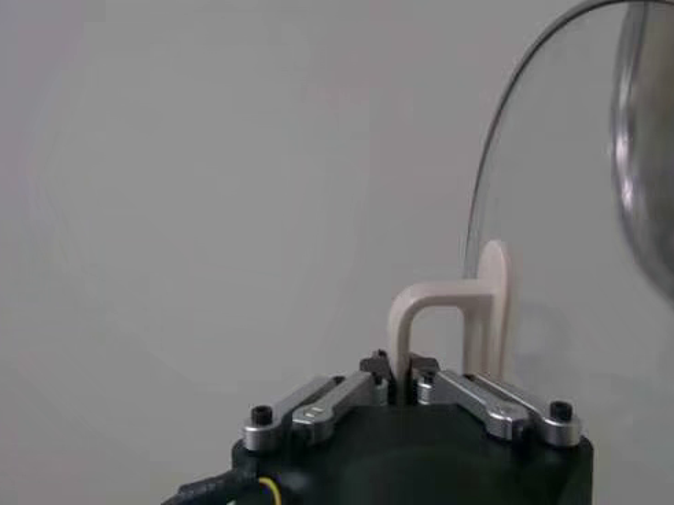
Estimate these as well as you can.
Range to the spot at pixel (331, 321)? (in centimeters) 54 cm.
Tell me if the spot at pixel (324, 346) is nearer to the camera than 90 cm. Yes.
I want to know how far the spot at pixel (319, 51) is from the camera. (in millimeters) 502 mm.
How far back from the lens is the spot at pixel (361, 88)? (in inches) 20 in.
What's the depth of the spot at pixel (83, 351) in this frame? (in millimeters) 597 mm.
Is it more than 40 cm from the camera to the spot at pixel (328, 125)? Yes.
